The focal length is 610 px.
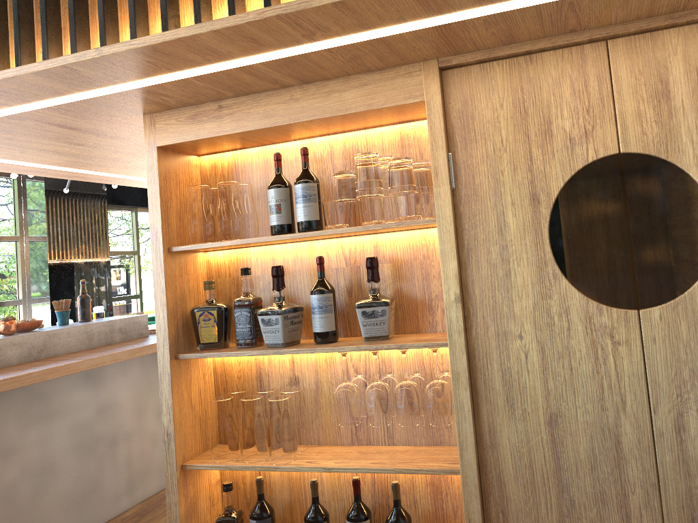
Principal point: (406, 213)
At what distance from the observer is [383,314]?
2.00m

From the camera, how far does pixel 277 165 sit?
213cm

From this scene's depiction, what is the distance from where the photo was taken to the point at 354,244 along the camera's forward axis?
2.18 m

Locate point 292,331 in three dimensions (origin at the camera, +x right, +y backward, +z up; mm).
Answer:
(-393, -2078, -408)

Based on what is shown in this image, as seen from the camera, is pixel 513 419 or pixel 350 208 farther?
pixel 350 208

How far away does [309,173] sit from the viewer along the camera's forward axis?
6.78 feet

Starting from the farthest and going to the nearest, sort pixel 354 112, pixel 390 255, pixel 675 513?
pixel 390 255, pixel 354 112, pixel 675 513

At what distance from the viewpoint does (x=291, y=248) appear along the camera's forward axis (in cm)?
226

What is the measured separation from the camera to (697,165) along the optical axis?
1.65 meters

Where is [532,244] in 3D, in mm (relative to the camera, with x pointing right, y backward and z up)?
(368, -1778, -93)

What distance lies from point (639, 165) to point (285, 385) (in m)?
1.45

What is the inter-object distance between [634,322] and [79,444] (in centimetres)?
331

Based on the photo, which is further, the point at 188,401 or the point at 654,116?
the point at 188,401

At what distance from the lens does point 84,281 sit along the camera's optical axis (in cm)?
394

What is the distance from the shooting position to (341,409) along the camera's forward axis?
196 cm

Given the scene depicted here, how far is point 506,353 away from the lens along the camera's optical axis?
1.79m

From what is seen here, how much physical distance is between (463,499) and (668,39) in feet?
4.75

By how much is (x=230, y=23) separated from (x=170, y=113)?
0.81 m

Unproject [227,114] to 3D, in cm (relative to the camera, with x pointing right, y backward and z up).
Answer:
(-62, -209, 34)

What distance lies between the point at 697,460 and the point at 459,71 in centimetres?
129

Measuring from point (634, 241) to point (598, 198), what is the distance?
0.51 feet

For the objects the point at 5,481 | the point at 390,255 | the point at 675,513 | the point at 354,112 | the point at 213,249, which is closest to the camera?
the point at 675,513

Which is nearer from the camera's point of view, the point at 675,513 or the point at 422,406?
the point at 675,513
